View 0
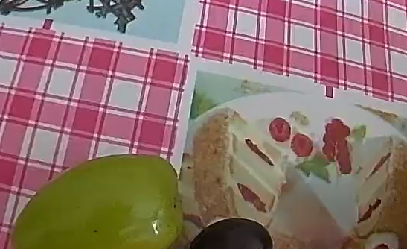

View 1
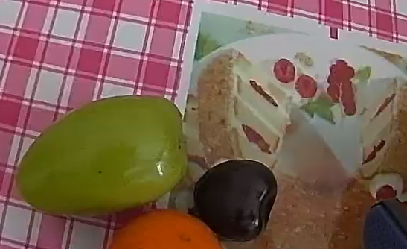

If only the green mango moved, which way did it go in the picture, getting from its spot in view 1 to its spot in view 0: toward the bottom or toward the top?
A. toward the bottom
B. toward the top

A. toward the bottom

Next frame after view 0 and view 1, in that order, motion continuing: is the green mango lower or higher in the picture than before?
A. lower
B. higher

B. higher

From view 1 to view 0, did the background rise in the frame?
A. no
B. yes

A. no

